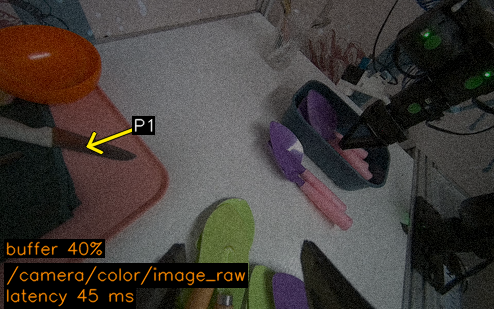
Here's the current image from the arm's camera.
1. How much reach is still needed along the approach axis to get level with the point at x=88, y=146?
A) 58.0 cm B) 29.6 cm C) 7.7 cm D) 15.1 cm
D) 15.1 cm
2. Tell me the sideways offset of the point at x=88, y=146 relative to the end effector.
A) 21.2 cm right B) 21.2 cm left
B) 21.2 cm left
